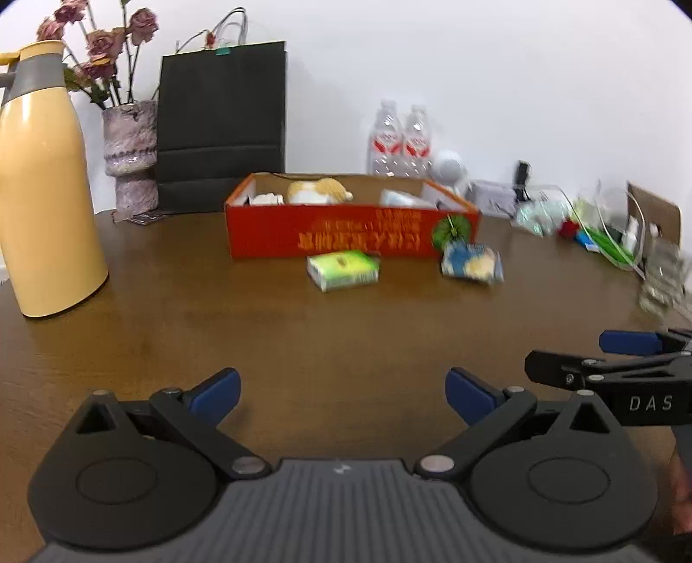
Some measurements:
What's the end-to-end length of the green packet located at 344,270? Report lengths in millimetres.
76

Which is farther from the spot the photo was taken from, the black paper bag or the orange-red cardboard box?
black paper bag

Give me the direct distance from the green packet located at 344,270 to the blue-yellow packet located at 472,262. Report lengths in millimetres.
156

